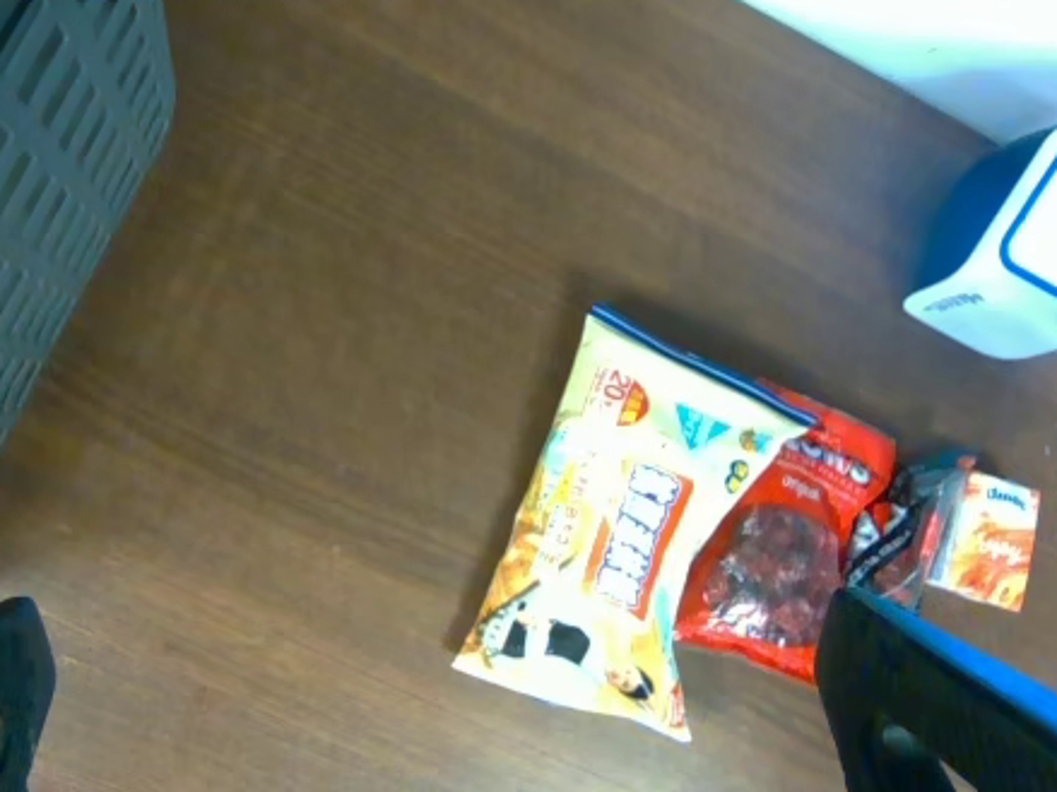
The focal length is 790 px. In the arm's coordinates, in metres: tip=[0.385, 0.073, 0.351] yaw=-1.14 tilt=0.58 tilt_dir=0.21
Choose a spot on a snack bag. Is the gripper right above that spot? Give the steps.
Snack bag: at (670, 429)
Spot straight below the gripper: (350, 488)
Offset right in the image ≈ 0.174 m
Offset up in the image ≈ 0.034 m
Image right, in the arm's axes = (cos(yaw), sin(yaw)) = (cos(-1.14), sin(-1.14)) = (0.418, -0.909)
Image up, in the arm's axes = (-sin(yaw), cos(yaw)) = (0.909, 0.418)
Move = offset right · image right + offset up · image up = 0.174 · (0.418, -0.909) + 0.034 · (0.909, 0.418) = (0.104, -0.144) m
Goal = tip + move = (0.385, 0.073) + (0.104, -0.144) = (0.489, -0.071) m
Length of the move = √(0.104² + (-0.144)²) = 0.178 m
Lined up (within 0.02 m)? 0.178 ≥ 0.02, so no
